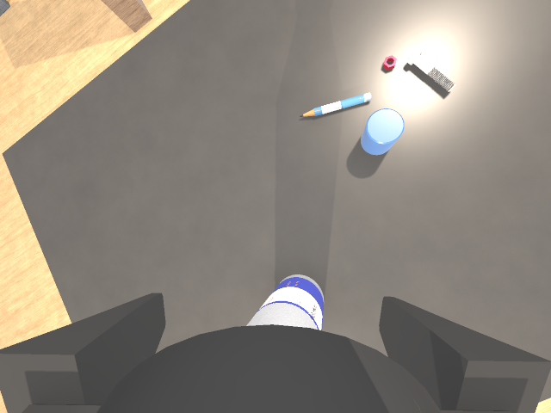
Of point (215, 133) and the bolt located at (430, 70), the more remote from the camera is point (215, 133).
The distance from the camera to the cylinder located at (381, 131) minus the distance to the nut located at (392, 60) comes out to -4.5 centimetres.
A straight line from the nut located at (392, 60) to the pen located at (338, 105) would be 8.0 centimetres long.
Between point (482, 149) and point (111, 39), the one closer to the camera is point (482, 149).
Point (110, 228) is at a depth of 37.5 centimetres.
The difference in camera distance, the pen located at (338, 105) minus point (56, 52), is -117.2 centimetres.
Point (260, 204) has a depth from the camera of 32.9 centimetres.
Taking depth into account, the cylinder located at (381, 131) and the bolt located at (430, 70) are 10.4 centimetres apart.
